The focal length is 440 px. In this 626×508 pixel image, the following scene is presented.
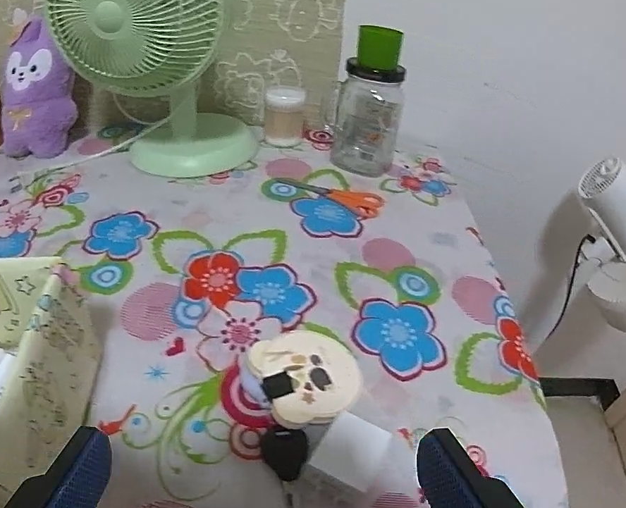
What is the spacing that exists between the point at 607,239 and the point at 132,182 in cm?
70.4

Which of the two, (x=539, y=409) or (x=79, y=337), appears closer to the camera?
(x=79, y=337)

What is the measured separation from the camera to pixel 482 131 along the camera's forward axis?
0.659 m

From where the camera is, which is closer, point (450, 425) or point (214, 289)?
point (450, 425)

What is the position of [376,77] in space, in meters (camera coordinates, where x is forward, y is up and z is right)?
(0.470, 0.204, 0.076)

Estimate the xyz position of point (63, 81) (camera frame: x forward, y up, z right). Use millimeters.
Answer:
(511, 260, -340)

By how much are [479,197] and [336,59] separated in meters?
0.344

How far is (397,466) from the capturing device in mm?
257

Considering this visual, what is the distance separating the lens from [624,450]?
1.024 metres

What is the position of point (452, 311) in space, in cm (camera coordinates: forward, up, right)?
(37.6, -4.9, 12.6)

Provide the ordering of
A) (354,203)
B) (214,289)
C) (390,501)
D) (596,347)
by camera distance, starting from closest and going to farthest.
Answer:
(390,501) → (214,289) → (354,203) → (596,347)

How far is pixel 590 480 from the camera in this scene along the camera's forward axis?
973 mm

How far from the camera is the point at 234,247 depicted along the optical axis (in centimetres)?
41.2

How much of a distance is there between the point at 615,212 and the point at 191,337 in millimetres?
613

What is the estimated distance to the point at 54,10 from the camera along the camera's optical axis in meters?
0.354

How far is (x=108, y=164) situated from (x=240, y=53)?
246mm

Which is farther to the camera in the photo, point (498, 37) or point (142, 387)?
point (498, 37)

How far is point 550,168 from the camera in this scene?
69.2cm

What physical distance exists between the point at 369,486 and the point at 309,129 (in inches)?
20.83

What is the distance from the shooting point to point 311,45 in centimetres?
58.0

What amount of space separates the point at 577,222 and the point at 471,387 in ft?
2.060

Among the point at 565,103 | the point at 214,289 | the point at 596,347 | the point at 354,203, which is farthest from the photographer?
the point at 596,347

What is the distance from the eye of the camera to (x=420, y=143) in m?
0.667
